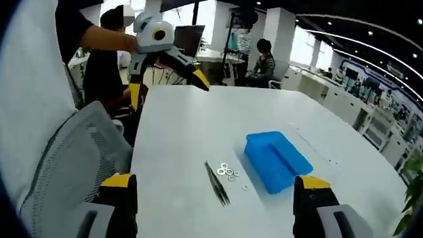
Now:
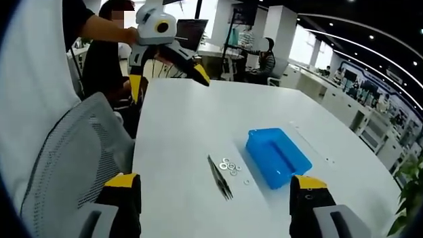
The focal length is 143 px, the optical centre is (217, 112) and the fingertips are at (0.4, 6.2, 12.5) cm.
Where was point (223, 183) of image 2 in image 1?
[220, 189]
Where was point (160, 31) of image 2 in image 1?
[157, 39]
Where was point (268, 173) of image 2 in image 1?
[267, 177]
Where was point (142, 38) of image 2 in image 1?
[140, 46]
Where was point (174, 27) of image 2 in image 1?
[171, 34]
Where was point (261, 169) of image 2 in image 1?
[260, 173]
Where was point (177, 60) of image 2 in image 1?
[177, 65]
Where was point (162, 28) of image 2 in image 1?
[159, 36]
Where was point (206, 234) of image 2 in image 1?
out of view
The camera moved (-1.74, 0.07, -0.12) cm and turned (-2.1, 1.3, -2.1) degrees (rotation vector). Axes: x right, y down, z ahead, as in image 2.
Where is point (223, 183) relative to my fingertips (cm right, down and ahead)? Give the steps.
Same point in image 1: (220, 189)
Lens distortion: small
With the camera's turn undone = (220, 189) rotated by (2.1, -1.3, 2.1) degrees = (214, 182)
Shift in x = 214 − 223 = -9 px, too small to triangulate
Estimated depth ≈ 27.8 cm
Right of the camera ≈ 1.4 cm
Down from the camera ≈ 15.1 cm
From the fingertips = (right, down, depth) − fingertips = (1.4, 15.1, 27.8) − (0.4, 6.2, 12.5) = (1.0, 8.9, 15.3) cm
Between the fingers? no
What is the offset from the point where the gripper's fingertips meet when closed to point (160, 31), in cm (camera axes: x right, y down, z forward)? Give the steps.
Same point in image 1: (157, 39)
Lens distortion: too large to triangulate
Estimated depth ≈ 22.1 cm
Right of the camera ≈ -10.6 cm
Down from the camera ≈ -15.2 cm
From the fingertips = (right, down, depth) − fingertips = (-10.6, -15.2, 22.1) − (0.4, 6.2, 12.5) = (-11.0, -21.4, 9.6) cm
Between the fingers? no
